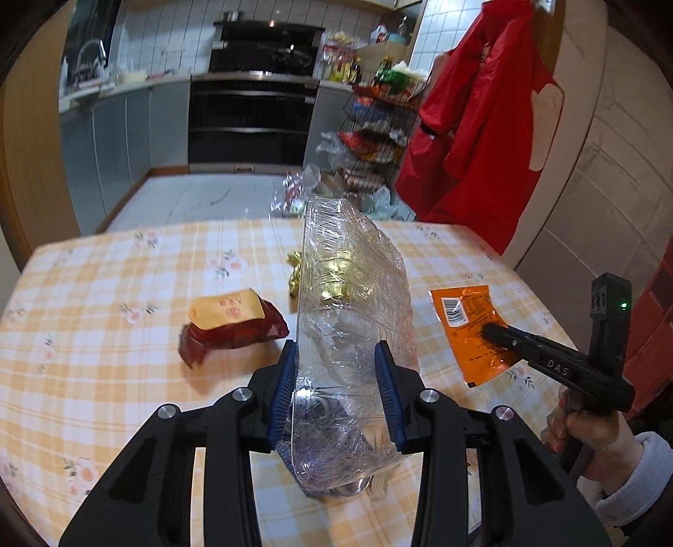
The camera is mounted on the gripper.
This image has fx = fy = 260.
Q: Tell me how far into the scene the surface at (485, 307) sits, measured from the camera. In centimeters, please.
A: 24.7 centimeters.
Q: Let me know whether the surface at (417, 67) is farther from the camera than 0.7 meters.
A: Yep.
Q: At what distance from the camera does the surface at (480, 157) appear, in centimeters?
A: 53.2 centimeters.
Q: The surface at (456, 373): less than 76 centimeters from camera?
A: Yep.
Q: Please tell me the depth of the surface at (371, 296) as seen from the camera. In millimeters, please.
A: 143 millimeters.
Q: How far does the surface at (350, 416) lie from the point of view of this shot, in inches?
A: 4.5 inches.
